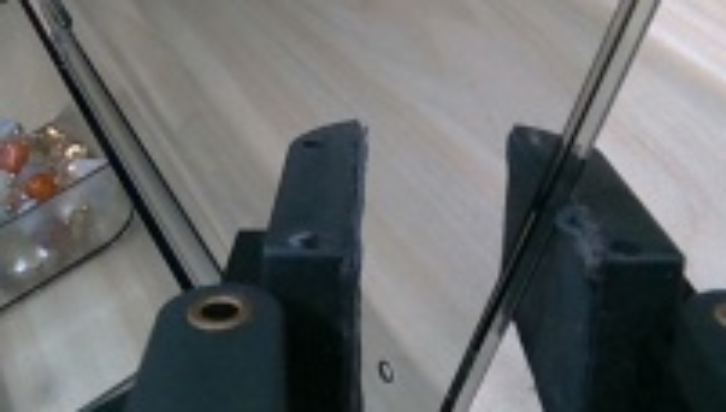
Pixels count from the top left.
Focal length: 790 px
camera-to-spot at (319, 374) distance (m)	0.07
the spot at (74, 218) camera range (m)	0.21
the spot at (532, 157) depth value (m)	0.07
closest to lens, the spot at (521, 196) or the spot at (673, 131)	spot at (521, 196)
Euclidean the spot at (74, 218)–the spot at (532, 157) (m)	0.17
